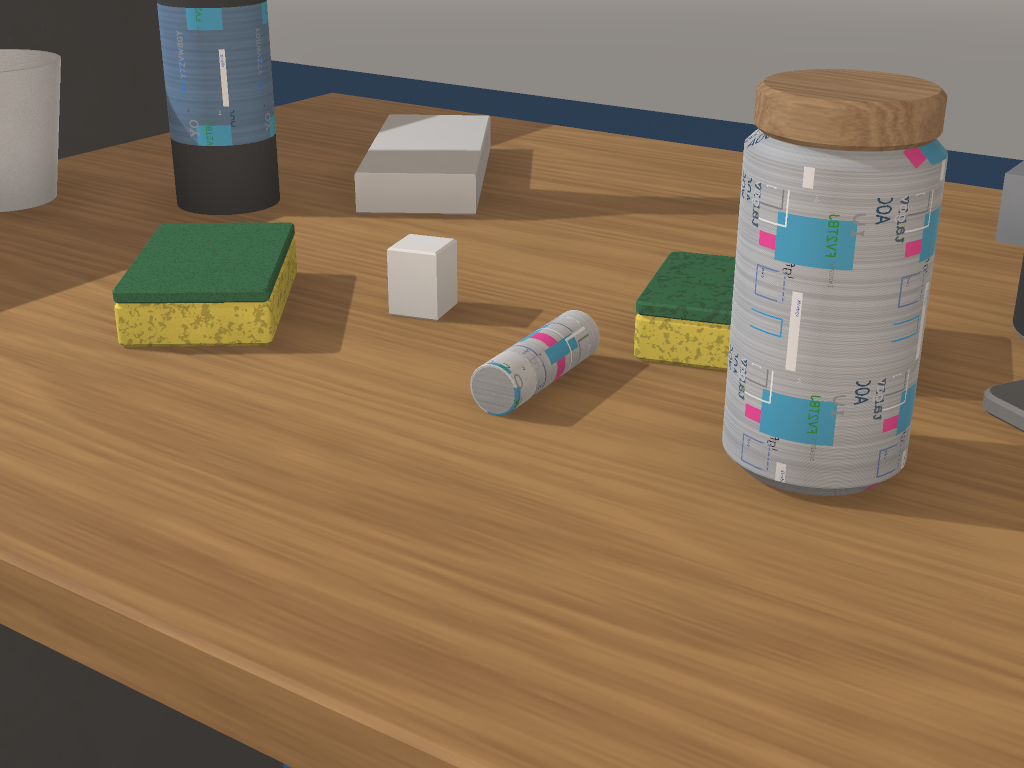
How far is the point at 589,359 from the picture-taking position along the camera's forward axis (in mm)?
559

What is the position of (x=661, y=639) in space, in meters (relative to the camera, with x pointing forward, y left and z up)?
(0.370, -0.042, -0.072)

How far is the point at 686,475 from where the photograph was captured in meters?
0.462

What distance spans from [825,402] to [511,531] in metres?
0.110

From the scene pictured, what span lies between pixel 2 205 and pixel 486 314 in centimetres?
32.6

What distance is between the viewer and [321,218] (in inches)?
29.60

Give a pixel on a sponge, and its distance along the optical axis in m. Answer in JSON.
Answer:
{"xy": [207, 285], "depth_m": 0.565}

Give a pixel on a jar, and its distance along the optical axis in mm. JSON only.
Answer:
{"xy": [833, 277], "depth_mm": 412}

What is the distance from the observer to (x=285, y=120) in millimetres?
990

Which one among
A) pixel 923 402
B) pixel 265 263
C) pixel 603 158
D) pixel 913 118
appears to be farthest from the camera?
pixel 603 158

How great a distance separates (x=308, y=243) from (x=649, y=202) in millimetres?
208

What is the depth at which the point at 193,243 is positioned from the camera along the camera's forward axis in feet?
2.034

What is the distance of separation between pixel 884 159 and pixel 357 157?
1.764 ft

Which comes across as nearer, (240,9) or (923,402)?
(923,402)

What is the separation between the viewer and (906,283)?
16.41 inches

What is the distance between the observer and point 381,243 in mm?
709

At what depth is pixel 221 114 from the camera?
735 mm

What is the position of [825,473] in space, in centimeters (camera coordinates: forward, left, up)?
(43.8, -10.4, -3.0)

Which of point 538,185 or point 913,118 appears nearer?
point 913,118
